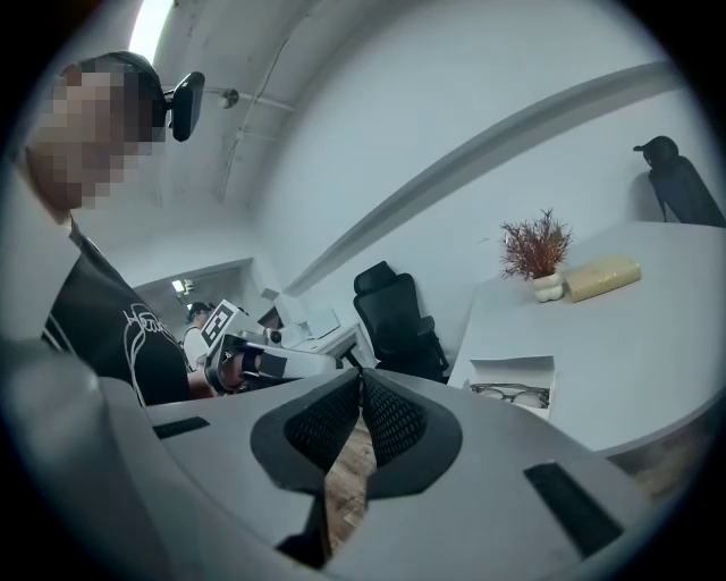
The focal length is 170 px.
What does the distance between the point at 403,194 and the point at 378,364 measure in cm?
126.9

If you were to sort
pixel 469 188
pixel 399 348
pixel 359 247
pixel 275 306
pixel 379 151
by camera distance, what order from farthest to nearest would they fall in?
pixel 275 306
pixel 359 247
pixel 399 348
pixel 379 151
pixel 469 188

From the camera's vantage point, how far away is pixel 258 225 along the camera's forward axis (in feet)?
7.634

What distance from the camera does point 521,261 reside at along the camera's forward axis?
41.7 cm

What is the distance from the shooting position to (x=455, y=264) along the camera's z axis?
3.339ft

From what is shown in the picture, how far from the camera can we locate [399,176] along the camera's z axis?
3.057 feet

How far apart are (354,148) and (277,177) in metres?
1.201

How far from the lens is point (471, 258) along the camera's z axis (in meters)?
0.945

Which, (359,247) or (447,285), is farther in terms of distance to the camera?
(359,247)

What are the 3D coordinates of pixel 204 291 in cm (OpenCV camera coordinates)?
(-415.5, 11.6, 359.0)

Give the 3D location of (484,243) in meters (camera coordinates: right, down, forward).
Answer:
(0.723, -0.256, 0.871)

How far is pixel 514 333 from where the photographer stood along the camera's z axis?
36.7 cm

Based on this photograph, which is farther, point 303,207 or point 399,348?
point 303,207

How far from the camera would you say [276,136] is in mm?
1554

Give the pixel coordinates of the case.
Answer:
(513, 387)

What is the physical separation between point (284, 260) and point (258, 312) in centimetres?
228.5

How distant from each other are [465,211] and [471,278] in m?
0.413

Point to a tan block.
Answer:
(601, 276)

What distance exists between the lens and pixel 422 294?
1.218 metres
